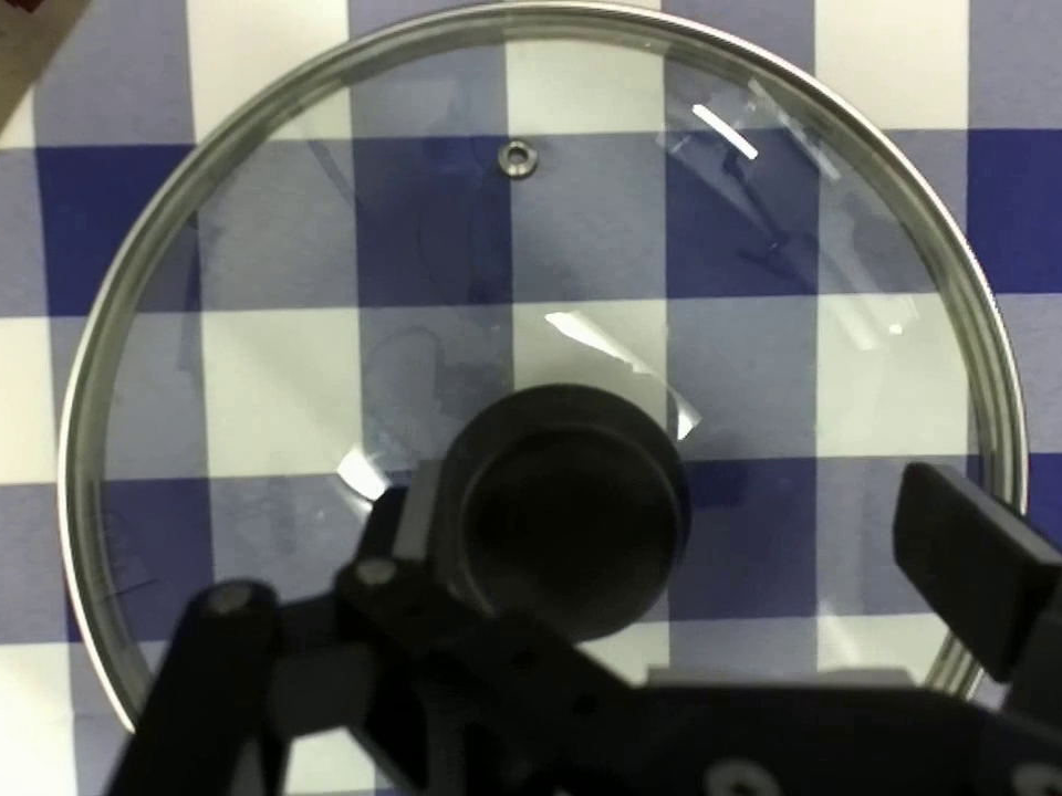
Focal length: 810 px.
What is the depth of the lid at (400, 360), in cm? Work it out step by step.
True span ~ 24.0 cm
Endpoints: (74, 372), (1005, 339)
Span in pixels = sqrt((1005 - 74)**2 + (372 - 339)**2) = 932 px
Depth = focal length * true span / span in pixels = 810 * 24.0 / 932 = 20.9 cm
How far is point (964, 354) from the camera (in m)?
0.216
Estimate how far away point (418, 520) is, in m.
0.133
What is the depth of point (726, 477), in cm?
22.2
